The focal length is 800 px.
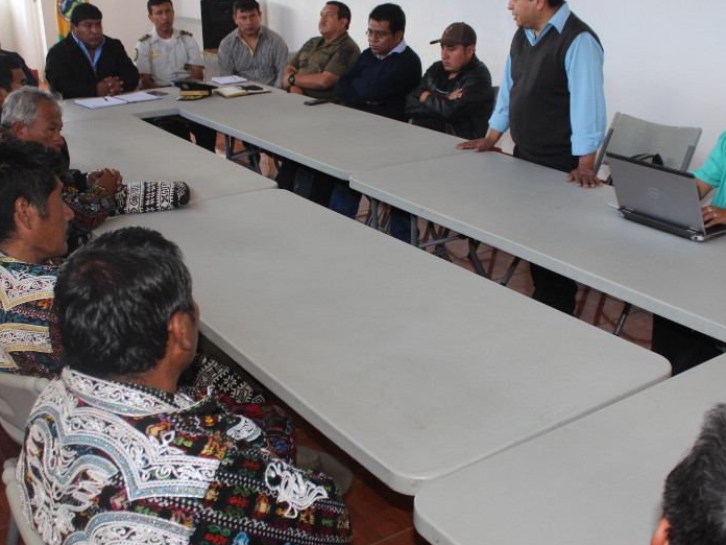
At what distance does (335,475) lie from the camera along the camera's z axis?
262cm

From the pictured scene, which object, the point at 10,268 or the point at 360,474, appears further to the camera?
the point at 360,474

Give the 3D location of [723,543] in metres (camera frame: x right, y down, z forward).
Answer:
(0.36, 0.27, 0.80)

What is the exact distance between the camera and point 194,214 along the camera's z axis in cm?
266

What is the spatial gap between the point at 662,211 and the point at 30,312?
176 centimetres

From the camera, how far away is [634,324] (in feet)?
12.1

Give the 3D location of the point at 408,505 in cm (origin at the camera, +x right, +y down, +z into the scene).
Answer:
(14, 73, 254)

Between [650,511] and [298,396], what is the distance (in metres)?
0.68

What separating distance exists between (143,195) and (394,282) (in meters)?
1.04

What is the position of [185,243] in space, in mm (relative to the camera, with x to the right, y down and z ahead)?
(-526, -86, 2391)

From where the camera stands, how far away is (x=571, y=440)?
4.66 feet

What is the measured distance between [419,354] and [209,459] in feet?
2.26

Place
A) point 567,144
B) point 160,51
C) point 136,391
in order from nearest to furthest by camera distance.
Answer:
point 136,391
point 567,144
point 160,51

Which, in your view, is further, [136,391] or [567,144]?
[567,144]

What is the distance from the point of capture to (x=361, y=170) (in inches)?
121

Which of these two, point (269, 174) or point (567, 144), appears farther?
point (269, 174)

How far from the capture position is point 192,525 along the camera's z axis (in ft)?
3.64

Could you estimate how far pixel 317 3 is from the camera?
7579mm

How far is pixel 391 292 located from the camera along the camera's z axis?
2042mm

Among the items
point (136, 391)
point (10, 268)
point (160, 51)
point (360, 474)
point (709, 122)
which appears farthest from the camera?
point (160, 51)

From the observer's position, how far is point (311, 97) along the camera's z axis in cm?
519

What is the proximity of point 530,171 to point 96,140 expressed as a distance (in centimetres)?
198

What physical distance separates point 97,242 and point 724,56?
4191 millimetres
